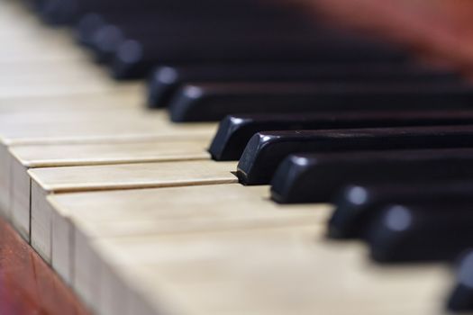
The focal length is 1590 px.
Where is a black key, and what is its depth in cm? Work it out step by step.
Pixel: (283, 74)
Edges: (150, 79), (456, 74)
Span in pixels = sqrt((456 - 150)**2 + (79 - 74)**2) = 306 px
Real span ~ 7.6 cm
Distance from the camera = focal length * real span / span in pixels = 1590 * 7.6 / 306 = 39.5 cm
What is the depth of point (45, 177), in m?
0.307
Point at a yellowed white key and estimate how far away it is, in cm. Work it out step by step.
Pixel: (162, 216)
Edges: (54, 229), (327, 205)
Span in pixels = sqrt((327 - 54)**2 + (229 - 205)**2) = 274 px
Real span ~ 4.9 cm
Distance from the camera = focal length * real span / span in pixels = 1590 * 4.9 / 274 = 28.4 cm
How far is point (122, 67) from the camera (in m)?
0.415
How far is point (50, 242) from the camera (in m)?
0.295
